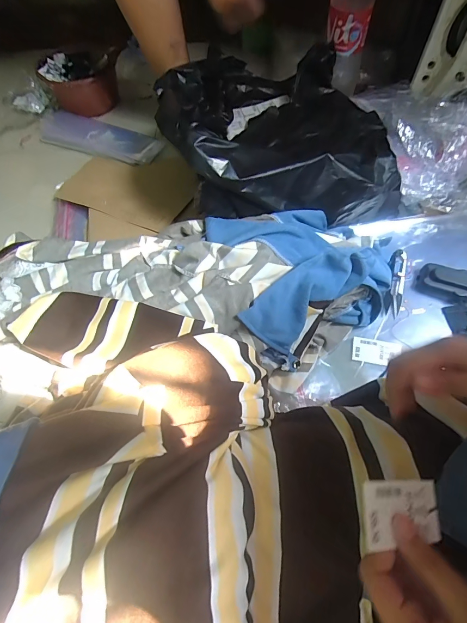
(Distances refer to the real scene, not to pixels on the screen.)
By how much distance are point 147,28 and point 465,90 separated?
0.631 metres

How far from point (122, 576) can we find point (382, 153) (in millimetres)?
596

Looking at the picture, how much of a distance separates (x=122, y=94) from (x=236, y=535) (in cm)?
101.9

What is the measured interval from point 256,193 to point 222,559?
0.409 m

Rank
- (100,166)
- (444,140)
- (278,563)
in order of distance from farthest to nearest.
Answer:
(100,166) → (444,140) → (278,563)

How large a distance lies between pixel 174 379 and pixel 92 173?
0.560 metres

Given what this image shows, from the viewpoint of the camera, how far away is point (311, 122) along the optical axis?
0.568 meters

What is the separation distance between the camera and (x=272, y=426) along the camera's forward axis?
0.308 meters

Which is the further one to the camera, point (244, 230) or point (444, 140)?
point (444, 140)

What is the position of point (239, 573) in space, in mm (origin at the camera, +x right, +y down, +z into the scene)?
(4, 173, 215)

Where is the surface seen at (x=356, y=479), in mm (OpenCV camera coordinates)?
(99, 136, 263)

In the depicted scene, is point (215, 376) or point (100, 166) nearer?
point (215, 376)

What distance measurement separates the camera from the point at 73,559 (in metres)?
0.202

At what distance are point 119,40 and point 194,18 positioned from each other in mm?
224

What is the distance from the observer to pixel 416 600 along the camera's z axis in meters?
0.180

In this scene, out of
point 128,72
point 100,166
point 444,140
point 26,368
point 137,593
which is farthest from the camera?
point 128,72

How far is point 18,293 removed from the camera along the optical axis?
492mm

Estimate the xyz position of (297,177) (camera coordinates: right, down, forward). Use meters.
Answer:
(0.092, -0.192, 0.466)

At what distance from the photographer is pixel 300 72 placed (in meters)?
0.588

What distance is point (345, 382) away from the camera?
1.498 feet

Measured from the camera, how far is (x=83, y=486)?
8.78 inches

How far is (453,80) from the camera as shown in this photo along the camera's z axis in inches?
25.73

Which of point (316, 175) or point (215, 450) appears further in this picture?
point (316, 175)
